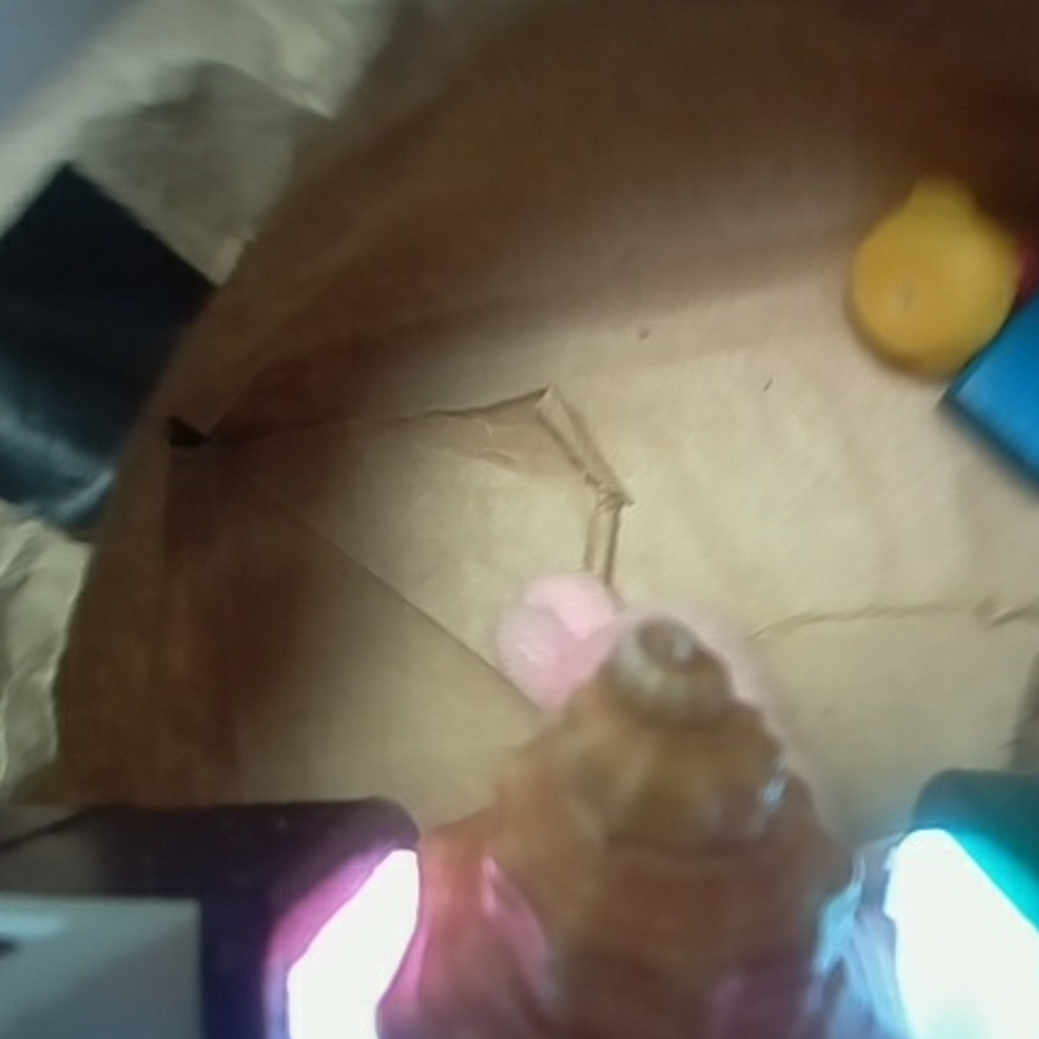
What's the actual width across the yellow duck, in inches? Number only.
1.3
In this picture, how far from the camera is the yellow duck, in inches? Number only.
6.2
